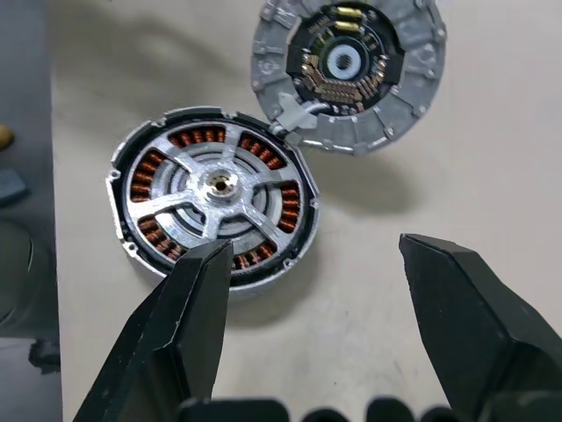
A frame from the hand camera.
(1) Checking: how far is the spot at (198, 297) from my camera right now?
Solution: 7.1 centimeters.
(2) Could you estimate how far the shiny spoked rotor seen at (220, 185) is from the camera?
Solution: 16.1 centimeters.
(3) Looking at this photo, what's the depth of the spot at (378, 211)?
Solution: 21.1 centimeters.
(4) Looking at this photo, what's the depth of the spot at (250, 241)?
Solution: 15.8 centimeters.
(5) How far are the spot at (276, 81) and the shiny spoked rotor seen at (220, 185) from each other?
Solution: 6.1 centimeters.
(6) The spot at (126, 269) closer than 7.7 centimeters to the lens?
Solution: Nope.
